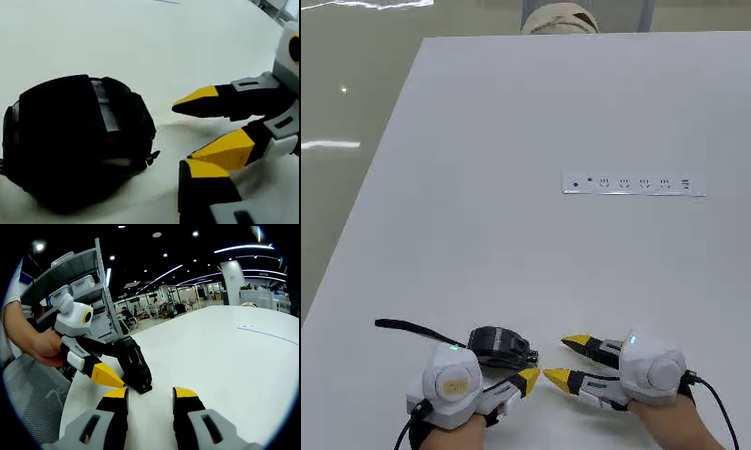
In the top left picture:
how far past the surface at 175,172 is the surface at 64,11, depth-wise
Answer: The surface at 64,11 is farther from the camera than the surface at 175,172 by 9.6 cm.
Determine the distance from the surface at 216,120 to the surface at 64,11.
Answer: The actual distance between the surface at 216,120 and the surface at 64,11 is close to 28.3 cm.
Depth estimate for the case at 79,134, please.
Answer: From the lens, the case at 79,134 is about 7.9 cm away.
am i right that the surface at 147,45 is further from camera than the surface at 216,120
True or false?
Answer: true
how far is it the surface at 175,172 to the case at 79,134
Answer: Going straight from the surface at 175,172 to the case at 79,134 covers 12.3 cm.
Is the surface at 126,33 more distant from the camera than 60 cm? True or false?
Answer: false
